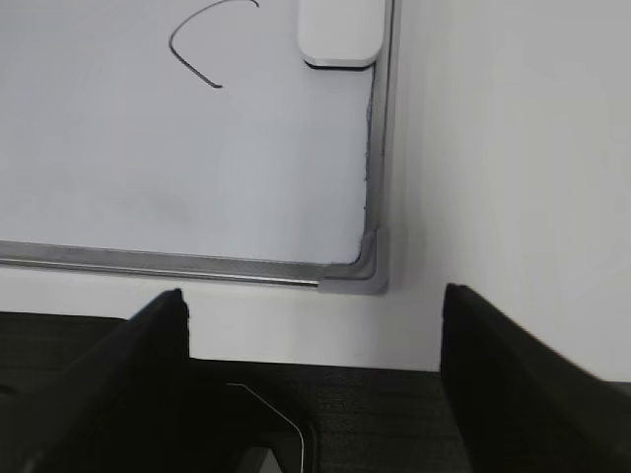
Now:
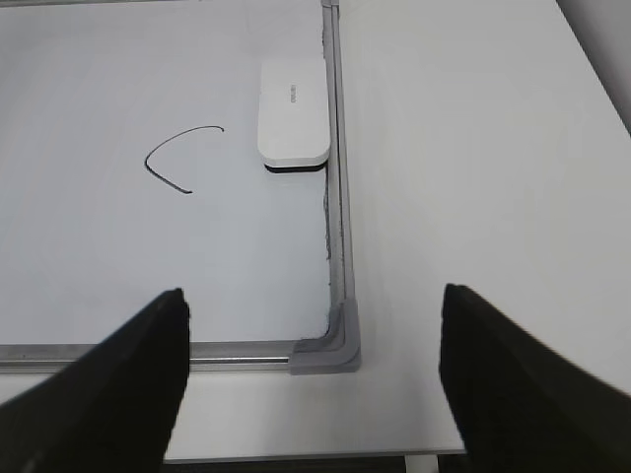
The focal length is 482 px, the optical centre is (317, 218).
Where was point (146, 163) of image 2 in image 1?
[170, 43]
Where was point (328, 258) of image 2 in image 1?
[366, 179]
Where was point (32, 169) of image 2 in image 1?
[49, 42]
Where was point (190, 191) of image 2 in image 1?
[220, 85]
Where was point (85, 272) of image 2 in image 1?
[117, 171]
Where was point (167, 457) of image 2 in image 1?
[204, 358]
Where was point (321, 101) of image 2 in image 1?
out of view
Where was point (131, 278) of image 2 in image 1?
[164, 182]
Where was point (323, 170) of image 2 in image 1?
[370, 71]
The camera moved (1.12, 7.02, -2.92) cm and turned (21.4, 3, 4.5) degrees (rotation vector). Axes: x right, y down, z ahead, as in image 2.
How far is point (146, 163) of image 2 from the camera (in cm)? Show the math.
Match in image 1: (170, 43)
Lens distortion: small
Corrected for the turn = (170, 43) rotated by (-21.4, -3, -4.5) degrees = (145, 241)
Shift in y = 241 - 163 = 78 px
Pixels from centre = 241 - 218 = 23 px
Depth = (focal length × move down - pixels from centre × move ahead) / shift = (482 × 7.02 - 23 × (-2.92)) / 78 = (3383.64 - (-67.16)) / 78 = 3450.8 / 78 = 44.2 cm
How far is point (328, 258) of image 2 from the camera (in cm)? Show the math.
Match in image 1: (366, 179)
Lens distortion: small
Corrected for the turn = (366, 179) rotated by (-21.4, -3, -4.5) degrees = (346, 360)
Shift in y = 360 - 258 = 102 px
Pixels from centre = 360 - 218 = 142 px
Depth = (focal length × move down - pixels from centre × move ahead) / shift = (482 × 7.02 - 142 × (-2.92)) / 102 = (3383.64 - (-414.64)) / 102 = 3798.28 / 102 = 37.2 cm
